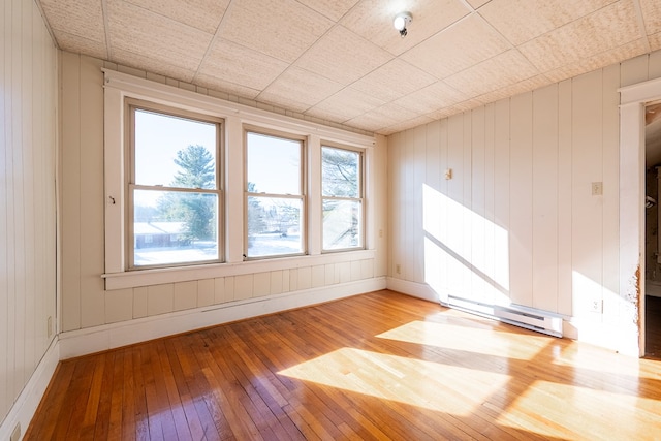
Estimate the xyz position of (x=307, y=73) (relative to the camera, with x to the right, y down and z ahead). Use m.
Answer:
(-0.23, -1.43, 2.69)

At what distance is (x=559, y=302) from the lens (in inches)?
111

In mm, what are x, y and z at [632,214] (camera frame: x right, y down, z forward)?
(2599, -53, 2373)

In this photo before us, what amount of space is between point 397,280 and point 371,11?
3.67 metres

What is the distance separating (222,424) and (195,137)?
2660 mm

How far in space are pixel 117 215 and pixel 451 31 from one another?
3172mm

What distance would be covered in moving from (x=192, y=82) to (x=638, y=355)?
4.81 metres

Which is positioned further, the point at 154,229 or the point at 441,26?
the point at 154,229

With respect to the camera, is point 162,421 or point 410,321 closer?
point 162,421

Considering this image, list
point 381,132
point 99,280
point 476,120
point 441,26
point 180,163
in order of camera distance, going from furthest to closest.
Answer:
point 381,132 → point 476,120 → point 180,163 → point 99,280 → point 441,26

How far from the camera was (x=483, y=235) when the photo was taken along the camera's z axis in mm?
3406

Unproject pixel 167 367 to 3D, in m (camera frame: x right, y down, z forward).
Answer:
(-1.30, 1.17, 2.20)

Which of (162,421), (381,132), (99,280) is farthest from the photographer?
(381,132)

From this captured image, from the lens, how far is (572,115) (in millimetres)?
2729

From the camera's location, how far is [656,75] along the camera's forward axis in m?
2.29

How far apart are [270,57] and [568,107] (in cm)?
294

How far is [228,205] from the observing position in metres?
3.11

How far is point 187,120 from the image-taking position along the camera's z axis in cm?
297

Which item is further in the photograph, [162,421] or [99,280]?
[99,280]

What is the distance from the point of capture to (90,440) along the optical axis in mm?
1462

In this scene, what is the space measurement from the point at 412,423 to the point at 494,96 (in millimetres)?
3335

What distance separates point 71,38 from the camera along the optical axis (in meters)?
2.14

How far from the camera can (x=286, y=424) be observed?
1.59 metres
